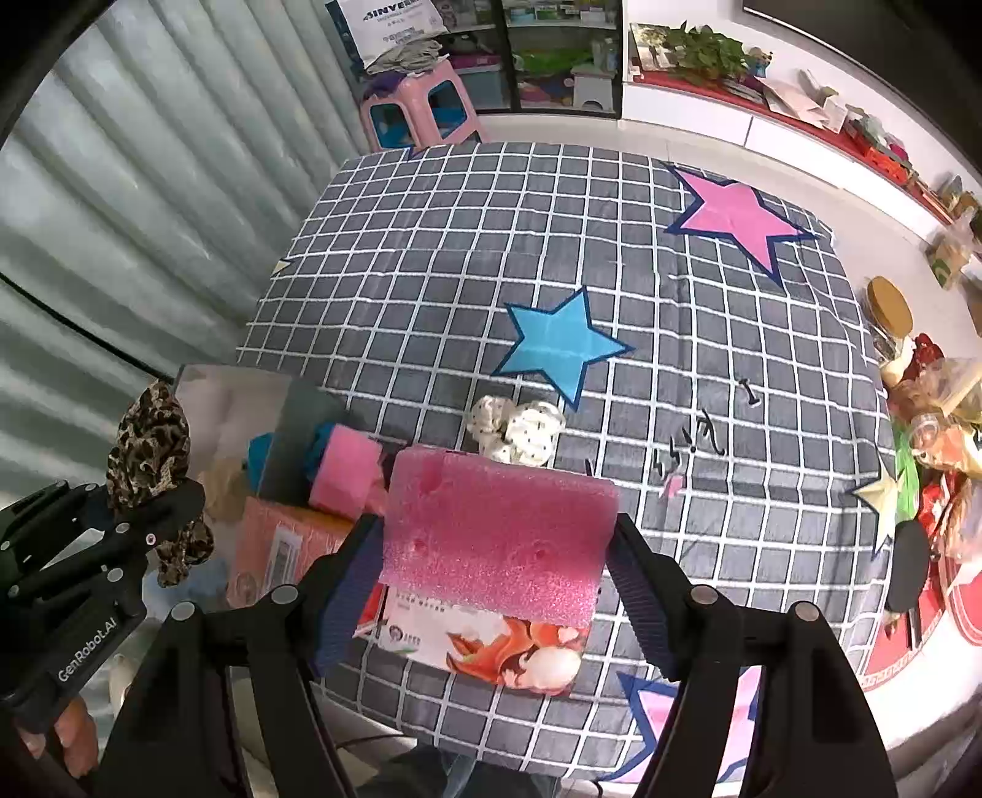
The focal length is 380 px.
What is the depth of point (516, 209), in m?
0.425
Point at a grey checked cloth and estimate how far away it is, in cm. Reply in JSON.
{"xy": [410, 256], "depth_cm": 42.5}
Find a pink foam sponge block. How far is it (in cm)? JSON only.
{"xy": [482, 533], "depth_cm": 10.7}
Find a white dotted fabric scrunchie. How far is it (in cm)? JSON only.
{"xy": [509, 433], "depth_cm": 29.1}
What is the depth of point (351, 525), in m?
0.256
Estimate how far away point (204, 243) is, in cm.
69.0
